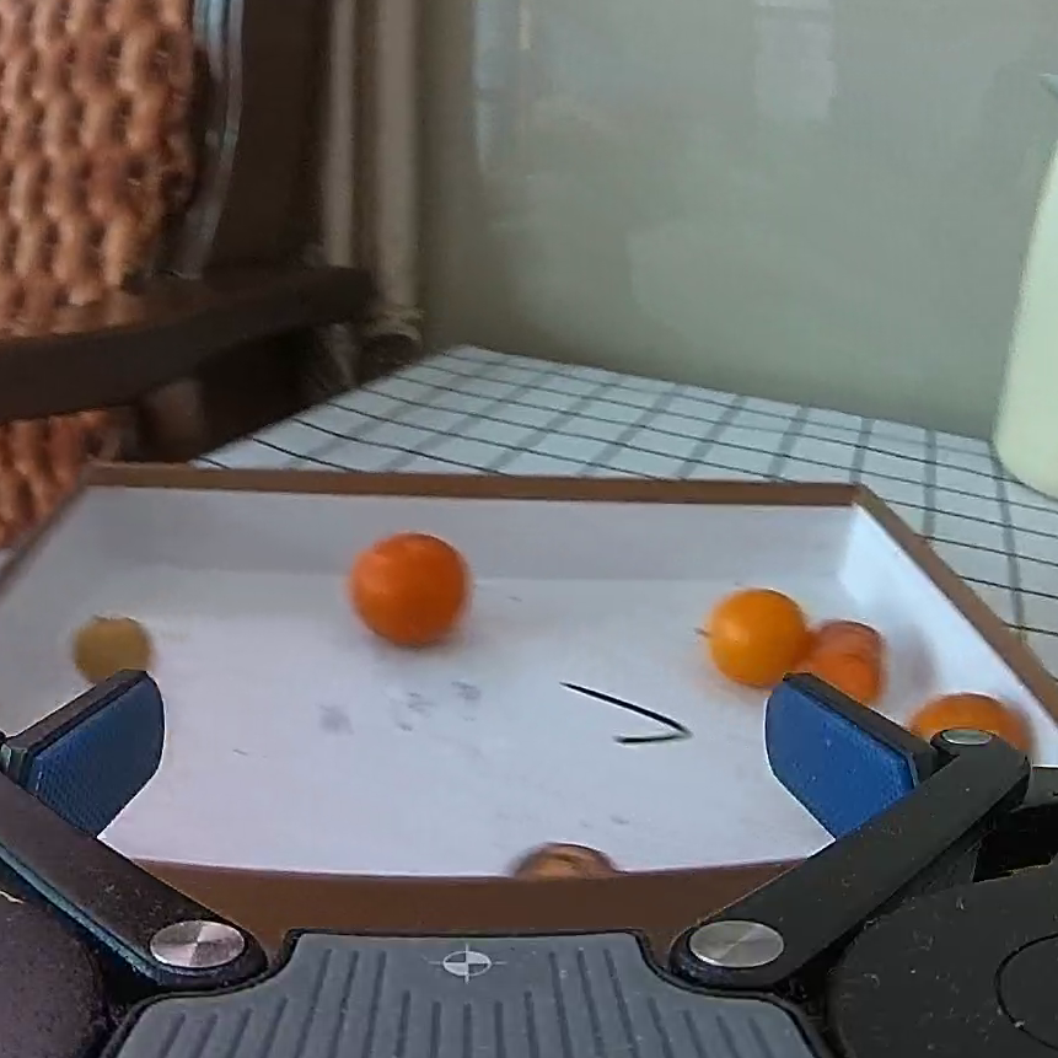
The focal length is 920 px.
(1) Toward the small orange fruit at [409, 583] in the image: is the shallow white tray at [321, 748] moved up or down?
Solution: up
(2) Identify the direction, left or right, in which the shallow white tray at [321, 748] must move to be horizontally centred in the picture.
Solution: right
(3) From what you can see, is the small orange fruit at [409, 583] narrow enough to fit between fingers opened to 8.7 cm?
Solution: yes
